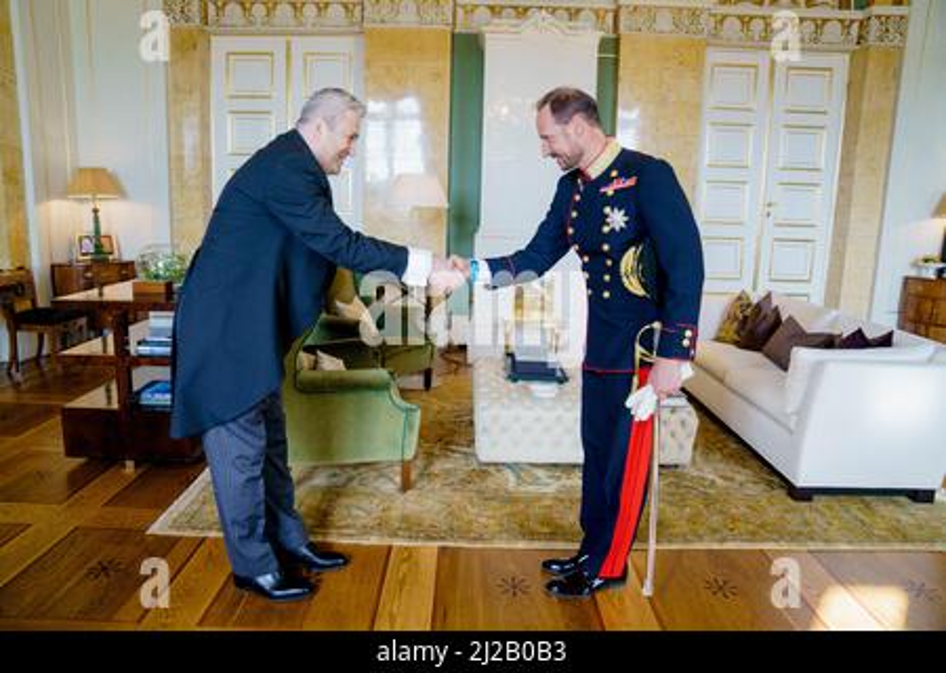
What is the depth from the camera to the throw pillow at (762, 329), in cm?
469.9
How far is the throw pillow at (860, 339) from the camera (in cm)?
346.5
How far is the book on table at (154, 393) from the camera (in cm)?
344.9
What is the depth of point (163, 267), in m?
3.541
